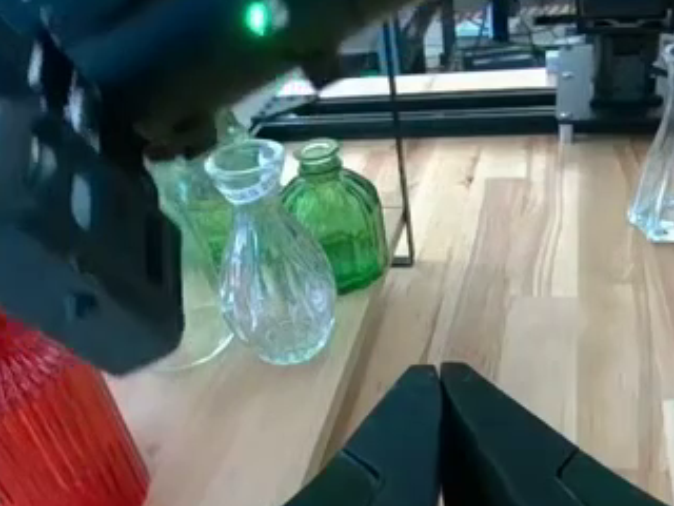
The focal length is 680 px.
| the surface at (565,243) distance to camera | 49.4cm |
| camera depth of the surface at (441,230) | 53.9cm |
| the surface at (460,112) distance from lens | 69.4cm |
